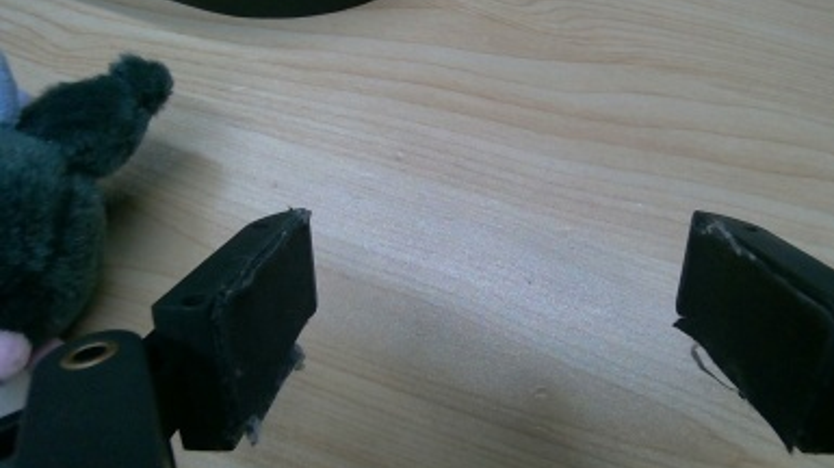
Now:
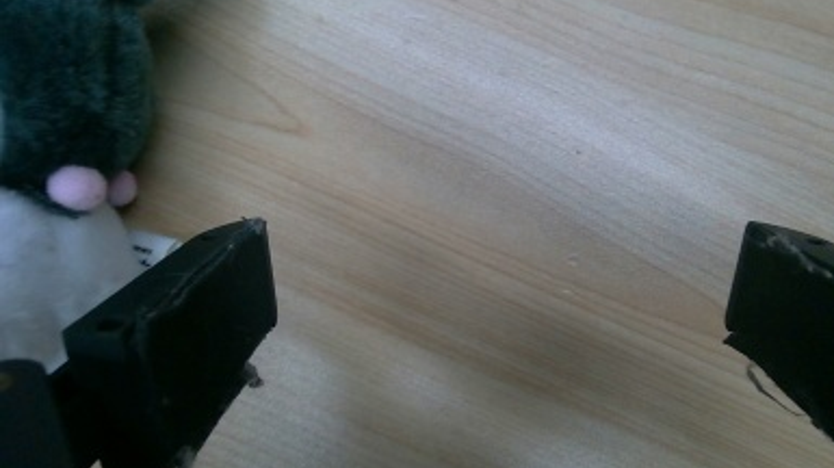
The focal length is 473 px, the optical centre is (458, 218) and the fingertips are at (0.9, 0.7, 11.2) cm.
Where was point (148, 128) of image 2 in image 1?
[90, 292]
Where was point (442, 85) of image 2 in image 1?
[392, 232]
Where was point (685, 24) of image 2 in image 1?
[605, 164]
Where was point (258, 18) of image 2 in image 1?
[217, 187]
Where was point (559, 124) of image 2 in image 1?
[507, 258]
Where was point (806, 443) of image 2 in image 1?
out of view
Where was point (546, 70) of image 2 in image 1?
[489, 211]
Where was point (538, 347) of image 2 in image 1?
out of view
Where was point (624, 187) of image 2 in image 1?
[580, 311]
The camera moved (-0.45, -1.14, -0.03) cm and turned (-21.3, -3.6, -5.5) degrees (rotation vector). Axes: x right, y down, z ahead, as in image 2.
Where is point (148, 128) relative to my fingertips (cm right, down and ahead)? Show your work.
Same point in image 1: (90, 292)
Lens distortion: small
With the camera's turn undone = (90, 292) rotated by (21.3, 3.6, 5.5) degrees = (130, 81)
Disparity in y = 81 - 128 = -47 px
Pixels from centre = 81 - 218 = -137 px
Depth = (focal length * move down - pixels from centre * move ahead) / disparity = (473 * (-1.14) - (-137) * (-0.03)) / (-47) = (-539.22 - 4.11) / (-47) = -543.33 / (-47) = 11.6 cm
Right of the camera = (x - centre x) * depth / focal length = (148 - 458) * 11.6 / 473 = -7.6 cm
Down from the camera = (y - centre y) * depth / focal length = (128 - 218) * 11.6 / 473 = -2.2 cm
From the fingertips = (right, down, depth) - fingertips = (-7.6, -2.2, 11.6) - (0.9, 0.7, 11.2) = (-8.5, -2.9, 0.4) cm
Between the fingers? no
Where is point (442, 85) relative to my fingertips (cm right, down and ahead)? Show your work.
Same point in image 1: (392, 232)
Lens distortion: small
With the camera's turn undone = (392, 232) rotated by (21.3, 3.6, 5.5) degrees = (427, 45)
Disparity in y = 45 - 85 = -40 px
Pixels from centre = 45 - 218 = -173 px
Depth = (focal length * move down - pixels from centre * move ahead) / disparity = (473 * (-1.14) - (-173) * (-0.03)) / (-40) = (-539.22 - 5.19) / (-40) = -544.41 / (-40) = 13.6 cm
Right of the camera = (x - centre x) * depth / focal length = (442 - 458) * 13.6 / 473 = -0.5 cm
Down from the camera = (y - centre y) * depth / focal length = (85 - 218) * 13.6 / 473 = -3.8 cm
From the fingertips = (right, down, depth) - fingertips = (-0.5, -3.8, 13.6) - (0.9, 0.7, 11.2) = (-1.4, -4.5, 2.4) cm
Between the fingers? no
